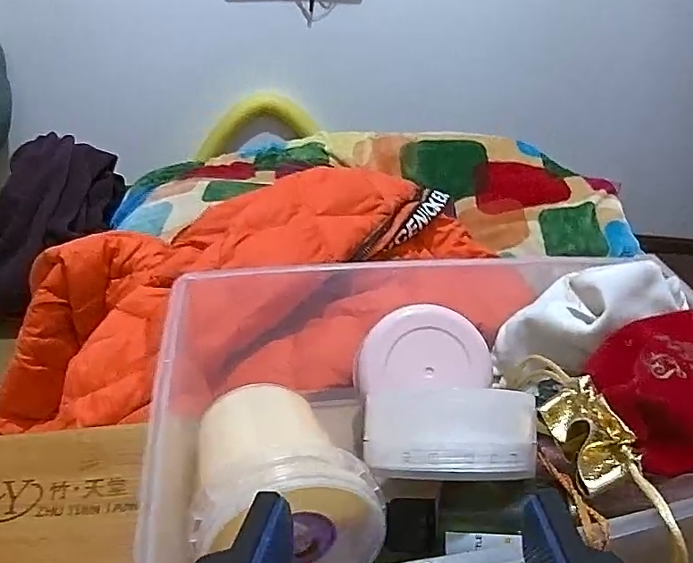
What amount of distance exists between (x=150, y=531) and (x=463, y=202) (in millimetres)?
814

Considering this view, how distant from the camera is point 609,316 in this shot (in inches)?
7.79

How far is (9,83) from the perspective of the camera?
1419 millimetres

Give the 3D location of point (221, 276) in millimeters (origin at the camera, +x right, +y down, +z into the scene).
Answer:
(-56, -3, 242)

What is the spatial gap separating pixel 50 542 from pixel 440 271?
0.718 feet

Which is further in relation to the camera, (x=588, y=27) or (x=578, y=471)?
(x=588, y=27)

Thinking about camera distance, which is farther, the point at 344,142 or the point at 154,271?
the point at 344,142

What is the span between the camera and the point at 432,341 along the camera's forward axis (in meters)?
0.23

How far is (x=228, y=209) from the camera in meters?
0.41

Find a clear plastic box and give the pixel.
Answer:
(174,360)

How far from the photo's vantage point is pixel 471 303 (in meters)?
0.27

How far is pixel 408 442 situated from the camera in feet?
0.56

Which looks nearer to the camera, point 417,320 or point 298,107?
point 417,320

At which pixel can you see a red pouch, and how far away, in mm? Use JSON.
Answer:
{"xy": [688, 387], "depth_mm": 155}

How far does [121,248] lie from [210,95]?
1.35m

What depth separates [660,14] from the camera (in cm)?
158.0

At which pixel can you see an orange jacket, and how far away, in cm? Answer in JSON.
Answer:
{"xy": [116, 324], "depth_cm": 36.2}

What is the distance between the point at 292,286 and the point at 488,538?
13.8cm

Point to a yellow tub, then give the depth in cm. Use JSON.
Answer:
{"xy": [277, 467], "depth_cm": 15.4}

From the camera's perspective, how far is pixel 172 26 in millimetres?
1498

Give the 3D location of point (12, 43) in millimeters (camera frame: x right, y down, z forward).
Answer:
(-1079, -797, 1402)

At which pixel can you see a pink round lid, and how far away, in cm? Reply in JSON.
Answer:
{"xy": [424, 347], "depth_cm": 23.1}
